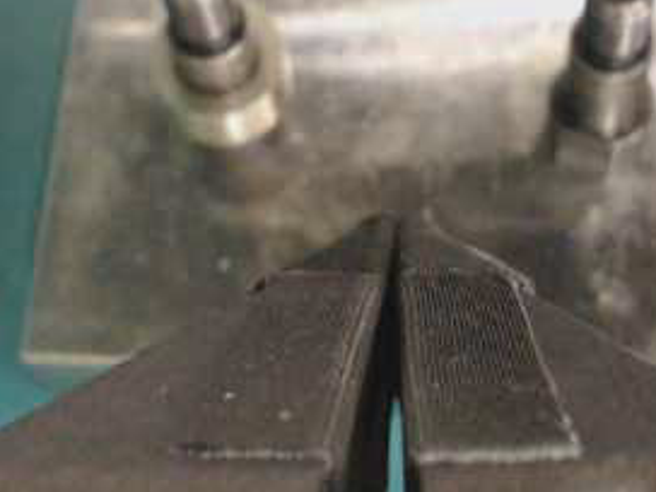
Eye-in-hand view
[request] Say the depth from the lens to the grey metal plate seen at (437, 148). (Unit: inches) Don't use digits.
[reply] eleven inches
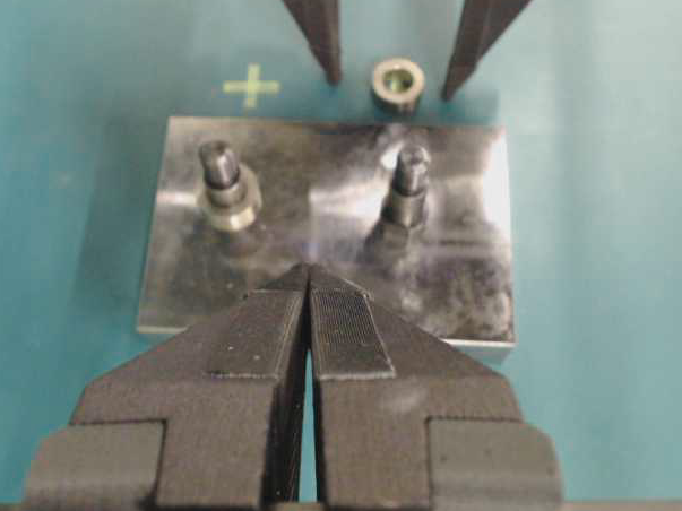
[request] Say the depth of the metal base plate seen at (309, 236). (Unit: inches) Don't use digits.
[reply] twelve inches
